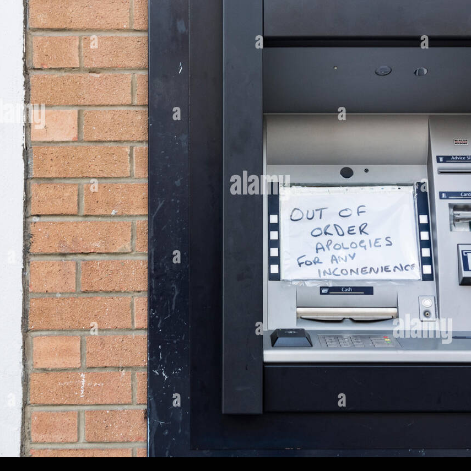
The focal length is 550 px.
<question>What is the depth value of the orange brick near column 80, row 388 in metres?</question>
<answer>approx. 1.184 metres</answer>
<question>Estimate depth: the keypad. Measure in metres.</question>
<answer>approx. 1.175 metres</answer>
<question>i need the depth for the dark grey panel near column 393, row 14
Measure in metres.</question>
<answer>approx. 1.120 metres</answer>
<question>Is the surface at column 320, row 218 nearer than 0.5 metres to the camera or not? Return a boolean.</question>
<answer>false</answer>
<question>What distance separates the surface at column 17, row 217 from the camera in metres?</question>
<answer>approx. 1.181 metres</answer>
